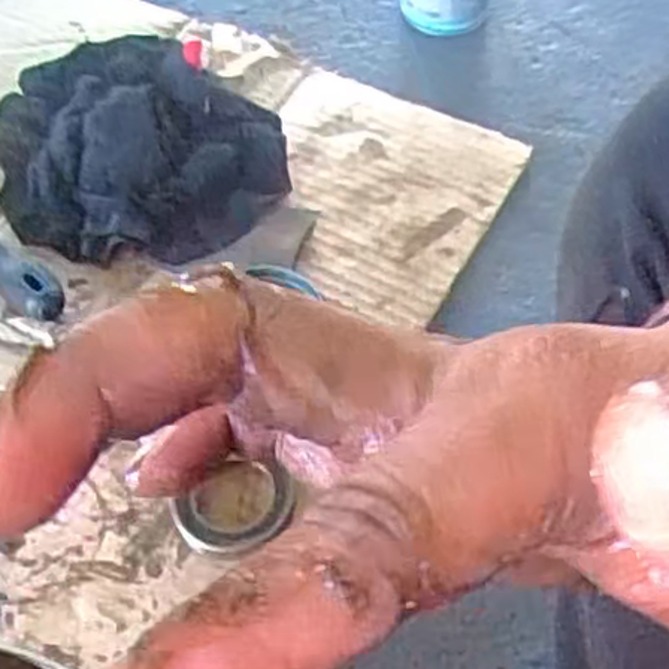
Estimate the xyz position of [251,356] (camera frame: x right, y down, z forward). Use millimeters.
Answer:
(-13, 3, 159)

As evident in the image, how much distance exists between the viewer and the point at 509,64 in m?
0.729

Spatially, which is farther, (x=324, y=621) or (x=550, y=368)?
(x=550, y=368)

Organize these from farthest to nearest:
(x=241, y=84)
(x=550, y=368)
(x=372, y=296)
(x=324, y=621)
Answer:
(x=241, y=84) > (x=372, y=296) > (x=550, y=368) > (x=324, y=621)

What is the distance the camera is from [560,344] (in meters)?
0.161

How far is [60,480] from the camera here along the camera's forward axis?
0.484 feet

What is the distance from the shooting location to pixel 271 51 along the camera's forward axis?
72.1 cm

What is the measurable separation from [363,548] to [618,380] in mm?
50

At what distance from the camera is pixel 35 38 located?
73.0 centimetres

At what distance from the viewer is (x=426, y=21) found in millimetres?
741

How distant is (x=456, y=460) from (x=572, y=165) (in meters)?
0.563

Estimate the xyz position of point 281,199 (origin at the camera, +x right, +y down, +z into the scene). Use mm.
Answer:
(-33, -85, 643)

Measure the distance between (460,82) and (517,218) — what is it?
5.12 inches

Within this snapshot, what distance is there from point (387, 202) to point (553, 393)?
50.3 centimetres

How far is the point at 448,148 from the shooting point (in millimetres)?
673

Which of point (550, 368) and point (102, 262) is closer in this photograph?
point (550, 368)

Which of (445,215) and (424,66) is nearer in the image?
(445,215)

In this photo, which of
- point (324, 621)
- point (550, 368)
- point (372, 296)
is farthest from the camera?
point (372, 296)

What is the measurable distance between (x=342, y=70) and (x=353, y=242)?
0.161 meters

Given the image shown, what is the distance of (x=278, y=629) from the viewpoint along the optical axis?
12.7 cm

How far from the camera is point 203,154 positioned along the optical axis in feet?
2.157

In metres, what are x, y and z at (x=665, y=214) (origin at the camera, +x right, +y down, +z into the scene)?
(0.127, -0.046, 0.389)
